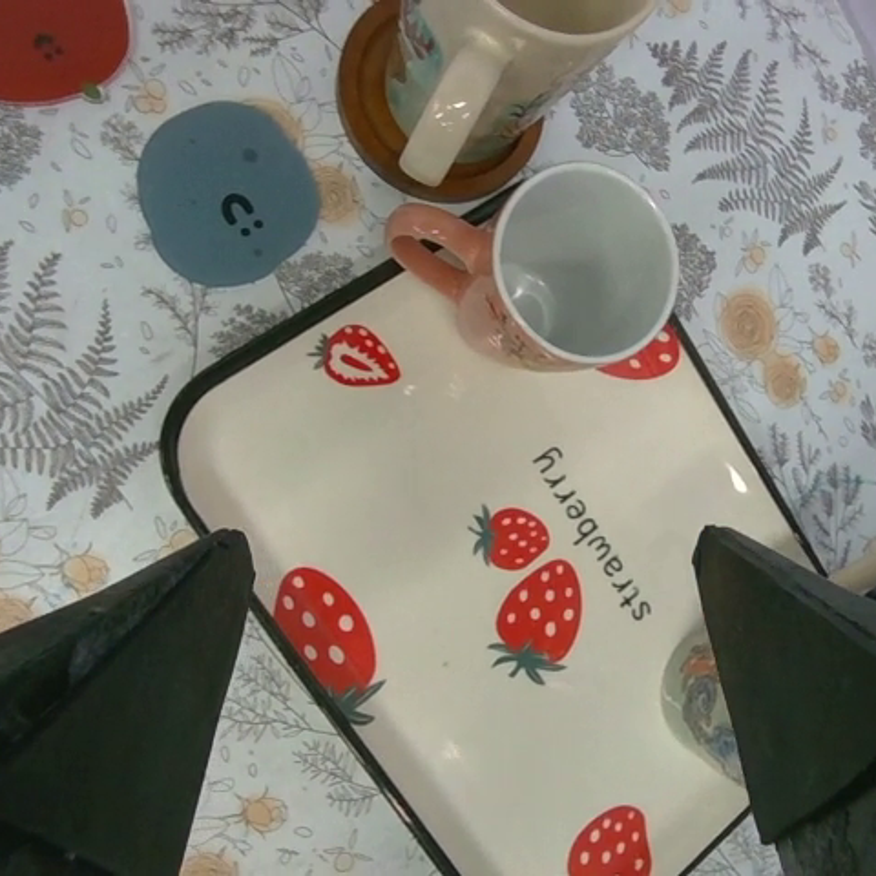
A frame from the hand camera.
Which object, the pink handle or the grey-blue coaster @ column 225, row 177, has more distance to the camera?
the grey-blue coaster
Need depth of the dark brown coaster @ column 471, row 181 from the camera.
16.0 in
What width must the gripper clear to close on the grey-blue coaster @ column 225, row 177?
3.2 in
